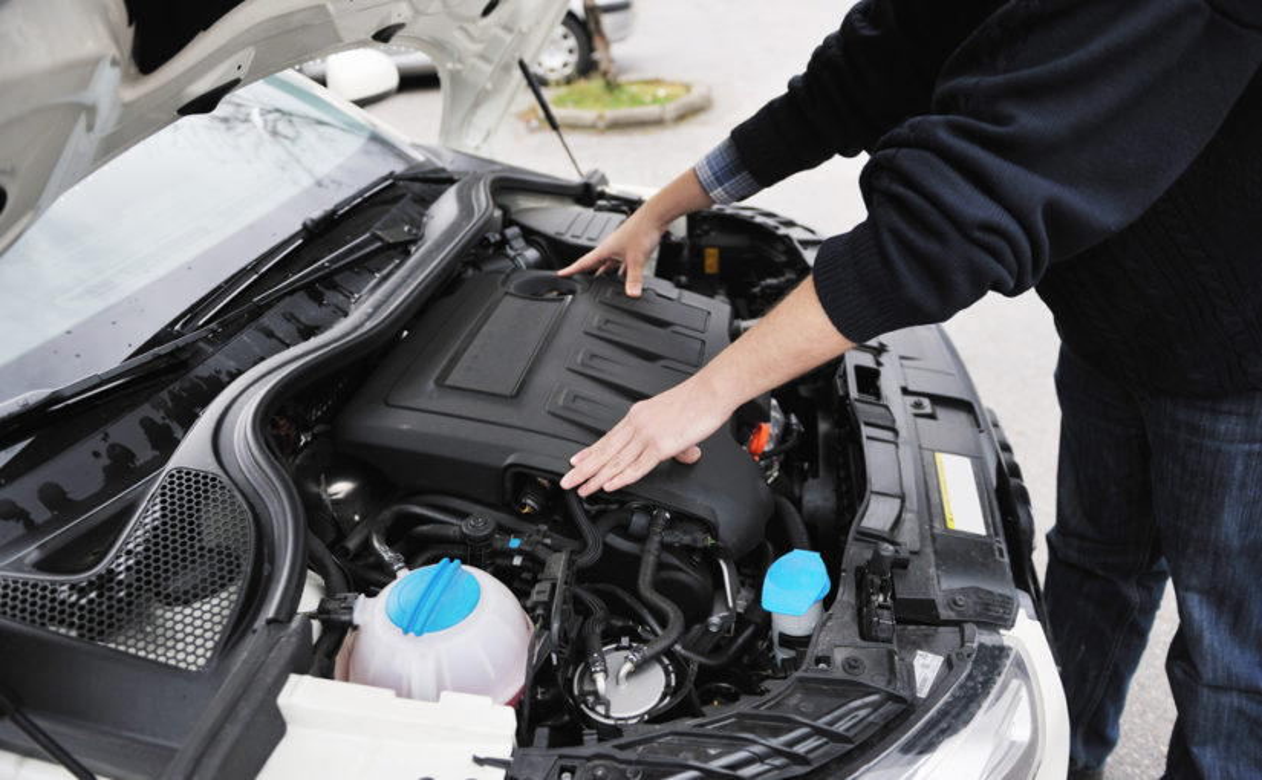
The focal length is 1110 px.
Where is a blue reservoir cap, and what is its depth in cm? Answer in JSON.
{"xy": [433, 598], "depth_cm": 105.2}
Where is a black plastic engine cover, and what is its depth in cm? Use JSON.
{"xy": [549, 393], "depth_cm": 130.3}
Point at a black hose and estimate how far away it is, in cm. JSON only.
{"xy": [657, 597], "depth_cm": 119.4}
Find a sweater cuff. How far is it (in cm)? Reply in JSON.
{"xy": [857, 286], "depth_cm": 106.5}
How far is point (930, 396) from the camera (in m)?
1.541
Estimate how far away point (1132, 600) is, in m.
1.491
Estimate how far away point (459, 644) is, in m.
1.065
